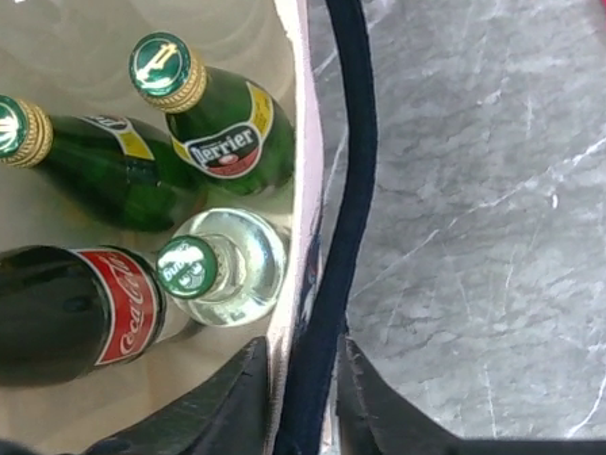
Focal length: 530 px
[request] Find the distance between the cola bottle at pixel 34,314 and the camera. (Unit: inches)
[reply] Maybe 7.8 inches.
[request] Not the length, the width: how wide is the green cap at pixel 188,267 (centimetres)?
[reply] Something like 2.6 centimetres.
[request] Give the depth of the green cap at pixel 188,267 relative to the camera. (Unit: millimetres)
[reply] Maybe 224 millimetres.
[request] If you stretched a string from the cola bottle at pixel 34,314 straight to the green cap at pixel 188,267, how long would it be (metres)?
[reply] Just about 0.061 metres.
